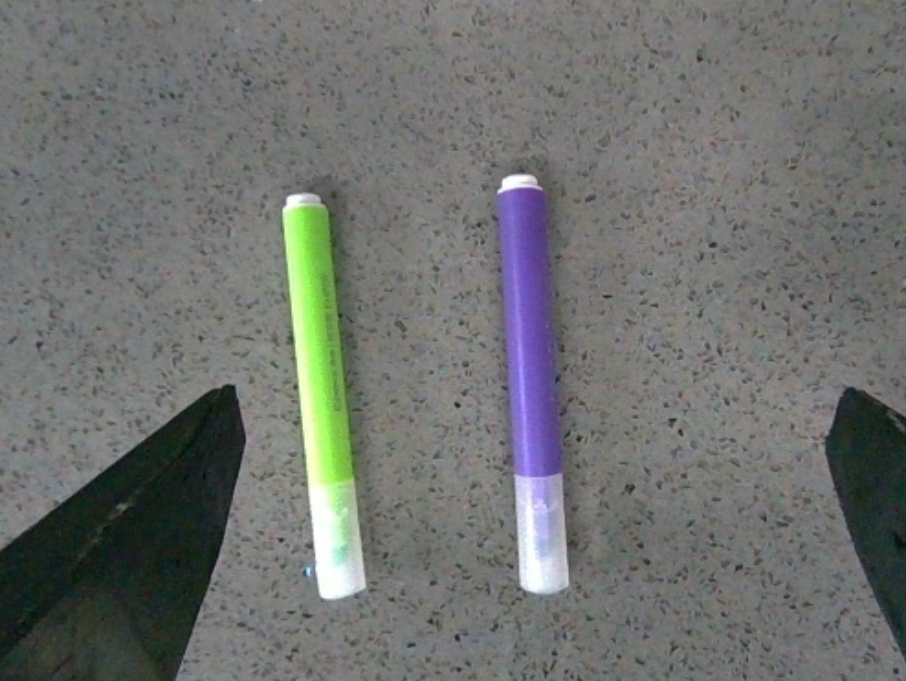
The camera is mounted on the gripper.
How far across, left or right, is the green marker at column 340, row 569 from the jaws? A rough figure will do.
left: 0.05m

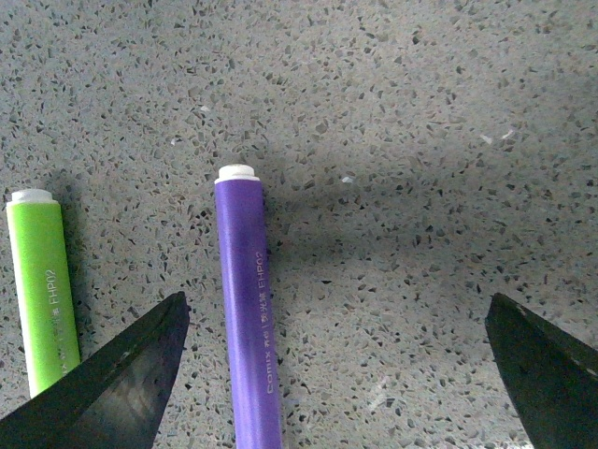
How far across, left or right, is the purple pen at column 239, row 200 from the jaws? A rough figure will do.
left: 0.03m

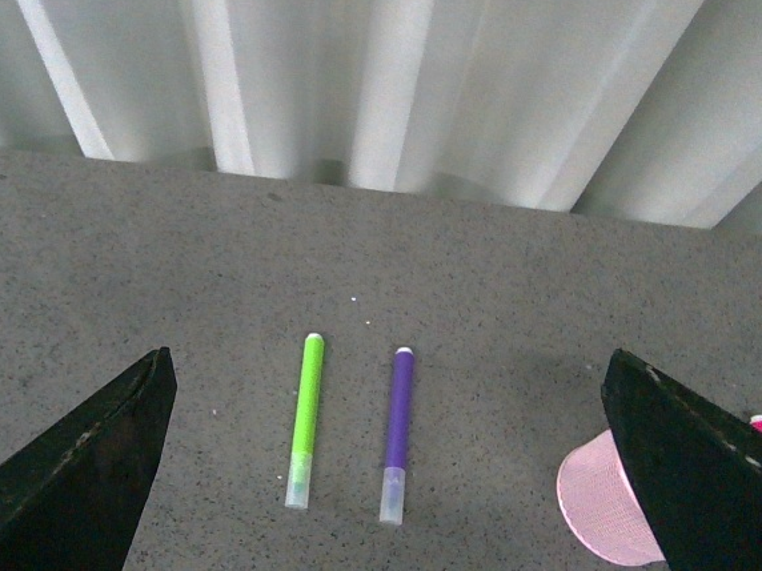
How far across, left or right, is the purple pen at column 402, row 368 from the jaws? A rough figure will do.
right: 0.05m

